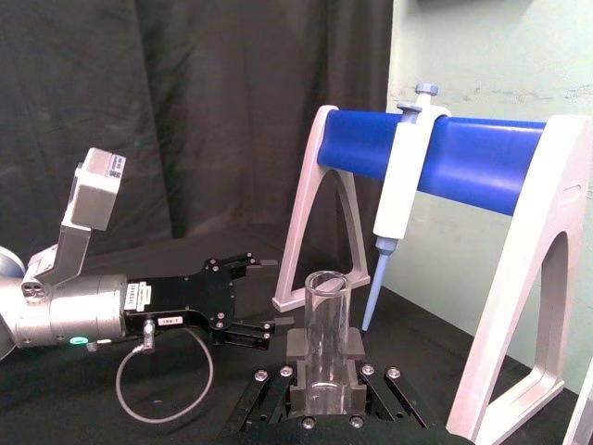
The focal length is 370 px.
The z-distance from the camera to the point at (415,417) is 120 mm.
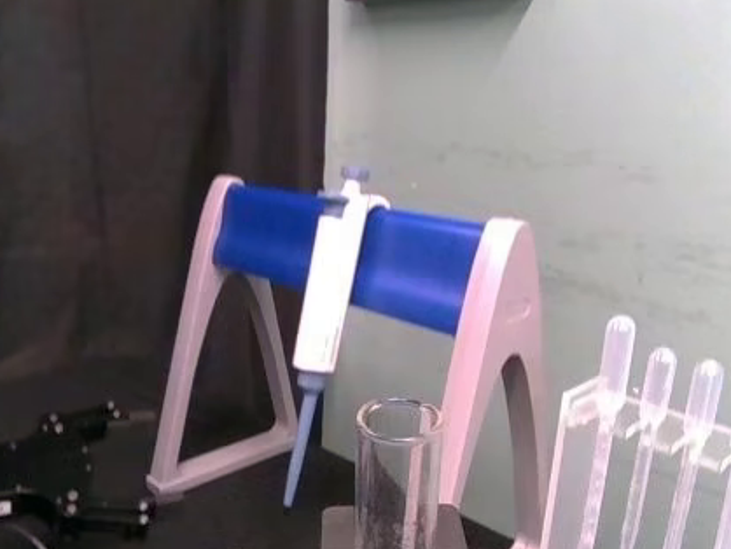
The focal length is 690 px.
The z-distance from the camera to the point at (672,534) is 370 mm.
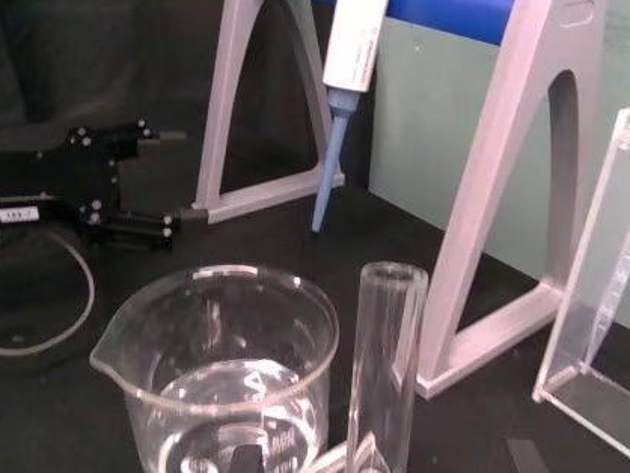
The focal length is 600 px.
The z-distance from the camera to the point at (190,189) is 626 mm.
